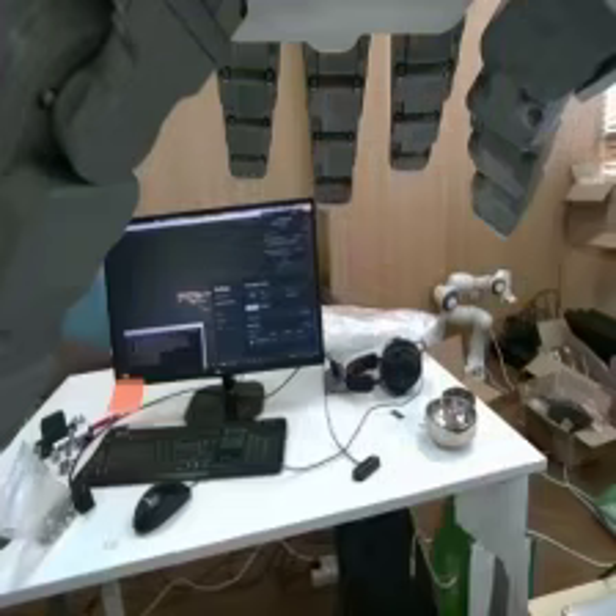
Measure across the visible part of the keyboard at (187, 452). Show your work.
Real size ~ 43.4 cm
Opposite edges: (90, 458), (285, 447)
Size in the image = sqrt((285 - 90)**2 + (458 - 447)**2) = 195 px
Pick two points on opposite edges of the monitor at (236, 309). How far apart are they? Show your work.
Real size ~ 51.9 cm
Opposite edges: (111, 317), (316, 305)
Size in the image = sqrt((316 - 111)**2 + (317 - 305)**2) = 205 px
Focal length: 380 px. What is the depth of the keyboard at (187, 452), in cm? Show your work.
Depth = focal length * real size / size in the image = 380 * 43.4 / 195 = 84.6 cm
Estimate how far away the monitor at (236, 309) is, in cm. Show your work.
Depth = focal length * real size / size in the image = 380 * 51.9 / 205 = 96.2 cm
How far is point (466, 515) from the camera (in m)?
0.782
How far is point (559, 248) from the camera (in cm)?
299.8
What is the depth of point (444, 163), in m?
2.666
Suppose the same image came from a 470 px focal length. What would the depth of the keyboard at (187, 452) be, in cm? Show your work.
Depth = focal length * real size / size in the image = 470 * 43.4 / 195 = 104.6 cm
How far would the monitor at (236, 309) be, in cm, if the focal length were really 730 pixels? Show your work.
Depth = focal length * real size / size in the image = 730 * 51.9 / 205 = 184.8 cm
